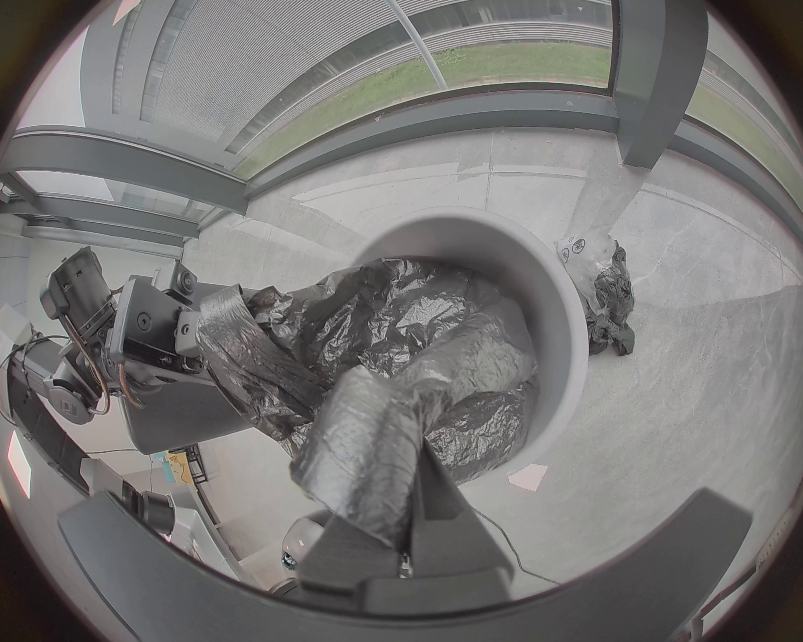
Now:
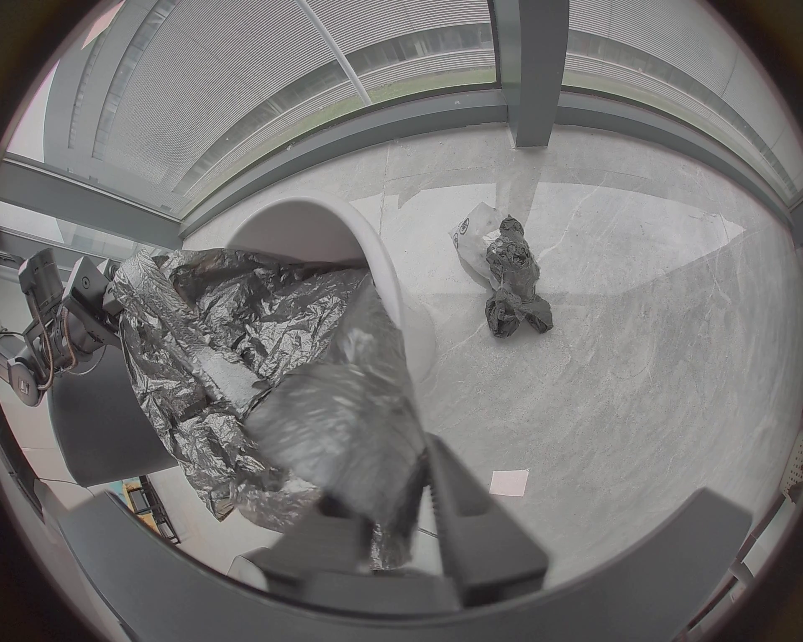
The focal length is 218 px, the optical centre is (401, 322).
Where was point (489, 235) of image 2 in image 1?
[602, 262]
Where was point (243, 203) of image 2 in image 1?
[320, 171]
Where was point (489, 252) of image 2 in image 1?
[599, 278]
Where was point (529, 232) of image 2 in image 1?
[628, 258]
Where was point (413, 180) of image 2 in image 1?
[519, 178]
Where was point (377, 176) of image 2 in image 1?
[480, 165]
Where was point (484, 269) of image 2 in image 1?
[588, 290]
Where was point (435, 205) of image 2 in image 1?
[542, 210]
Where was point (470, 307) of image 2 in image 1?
hidden
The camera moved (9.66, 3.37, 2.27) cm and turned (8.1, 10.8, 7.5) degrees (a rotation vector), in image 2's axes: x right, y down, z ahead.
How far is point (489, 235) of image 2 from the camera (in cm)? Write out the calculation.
Match in image 1: (602, 262)
Lens distortion: too large to triangulate
Depth ≈ 24.8 cm
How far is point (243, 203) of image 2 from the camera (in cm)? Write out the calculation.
Match in image 1: (320, 171)
Lens distortion: too large to triangulate
Depth ≈ 58.4 cm
